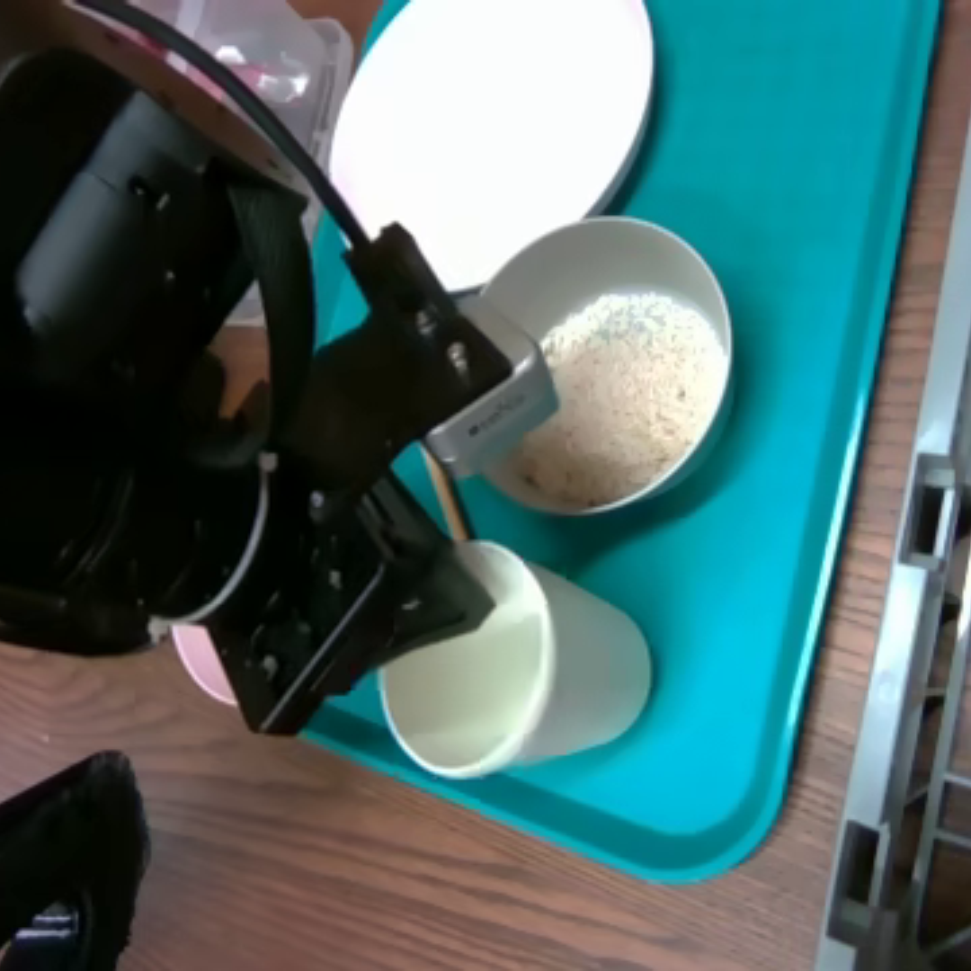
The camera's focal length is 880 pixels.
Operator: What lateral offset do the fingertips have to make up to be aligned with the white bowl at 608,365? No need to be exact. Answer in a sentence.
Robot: Taken left-right from the claw, the white bowl at 608,365 is located 2 cm to the right.
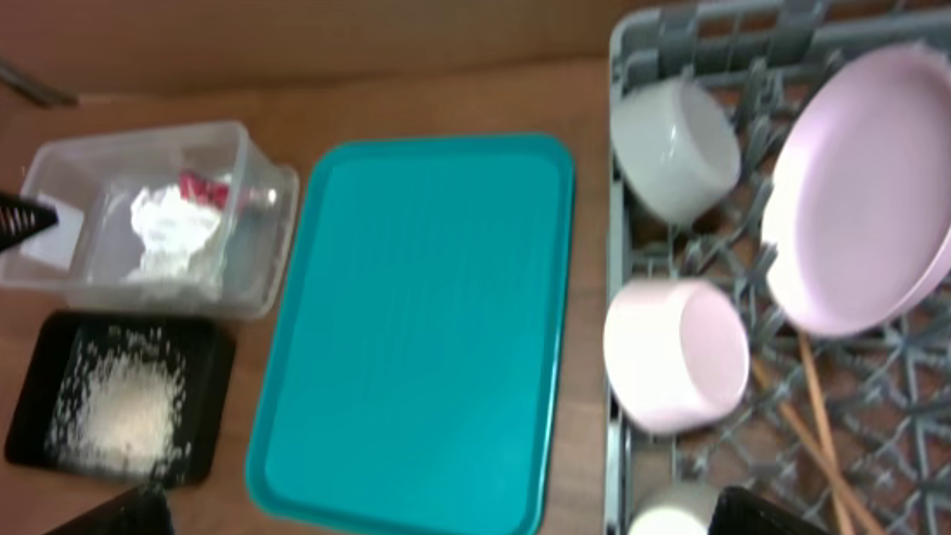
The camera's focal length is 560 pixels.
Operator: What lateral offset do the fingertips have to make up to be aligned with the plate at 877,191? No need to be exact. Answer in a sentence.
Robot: Taken left-right from the claw, the plate at 877,191 is located 29 cm to the right.
